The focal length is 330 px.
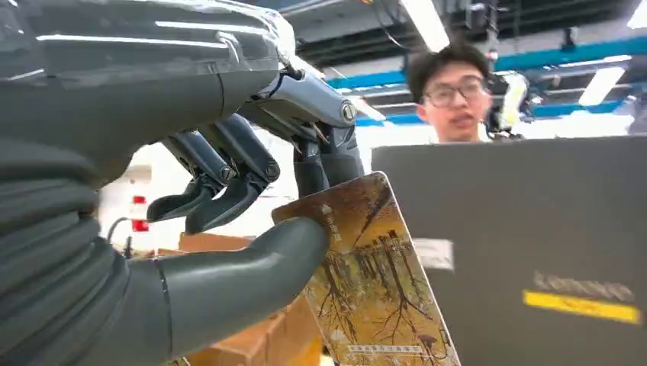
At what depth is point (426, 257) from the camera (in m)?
0.322

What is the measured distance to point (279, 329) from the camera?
0.808 feet

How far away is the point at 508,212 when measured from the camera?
11.30 inches

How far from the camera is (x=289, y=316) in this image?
25.7 cm

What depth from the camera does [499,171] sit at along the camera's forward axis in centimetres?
28.7

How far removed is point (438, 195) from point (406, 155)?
4.9 cm

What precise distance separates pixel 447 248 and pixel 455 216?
0.106 feet

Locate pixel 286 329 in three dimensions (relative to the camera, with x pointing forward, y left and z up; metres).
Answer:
(0.255, 0.033, -0.113)

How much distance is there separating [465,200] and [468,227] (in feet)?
0.082

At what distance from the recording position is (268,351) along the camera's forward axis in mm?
236

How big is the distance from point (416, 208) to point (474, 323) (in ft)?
0.401

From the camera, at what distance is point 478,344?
310 millimetres

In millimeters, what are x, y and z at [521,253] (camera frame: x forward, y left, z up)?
(286, -170, -61)

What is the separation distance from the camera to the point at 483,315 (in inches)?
12.00

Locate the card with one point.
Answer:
[375,281]
